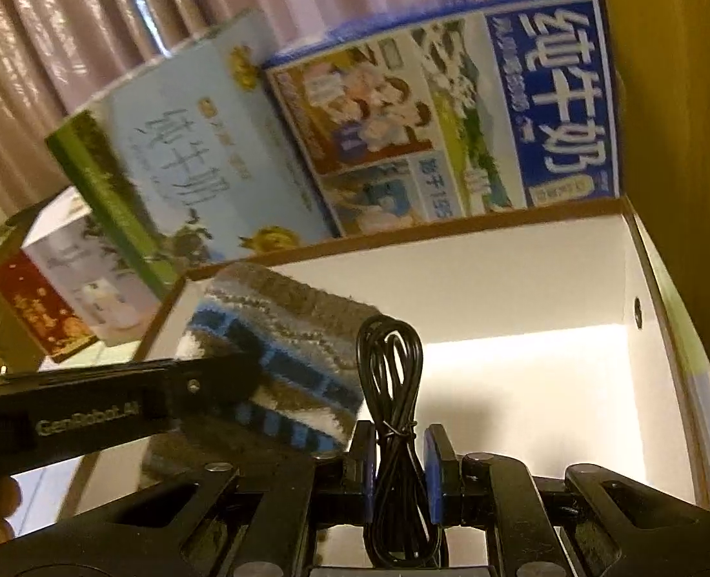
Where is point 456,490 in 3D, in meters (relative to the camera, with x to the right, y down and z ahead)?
(0.019, 0.039, 0.087)

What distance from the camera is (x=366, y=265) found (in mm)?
338

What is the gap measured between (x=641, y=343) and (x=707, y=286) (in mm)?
458

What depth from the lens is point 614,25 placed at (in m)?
0.369

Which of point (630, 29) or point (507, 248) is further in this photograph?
point (630, 29)

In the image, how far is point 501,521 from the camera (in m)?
0.066

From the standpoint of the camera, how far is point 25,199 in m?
1.597

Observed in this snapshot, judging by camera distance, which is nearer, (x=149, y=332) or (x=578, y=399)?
(x=578, y=399)

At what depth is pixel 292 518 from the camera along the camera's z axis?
6.9cm

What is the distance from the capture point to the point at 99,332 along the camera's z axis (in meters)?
0.555

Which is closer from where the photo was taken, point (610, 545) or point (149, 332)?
point (610, 545)

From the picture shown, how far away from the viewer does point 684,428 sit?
15.8cm

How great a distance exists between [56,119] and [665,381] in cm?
168.2

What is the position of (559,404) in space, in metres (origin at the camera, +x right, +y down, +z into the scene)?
(0.140, 0.079, 0.304)

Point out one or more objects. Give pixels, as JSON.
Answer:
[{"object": "coiled black cable", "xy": [391, 383]}, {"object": "box", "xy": [627, 286]}]

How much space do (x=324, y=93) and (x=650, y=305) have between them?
0.297 m

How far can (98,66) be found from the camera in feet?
3.972

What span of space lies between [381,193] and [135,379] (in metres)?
0.330
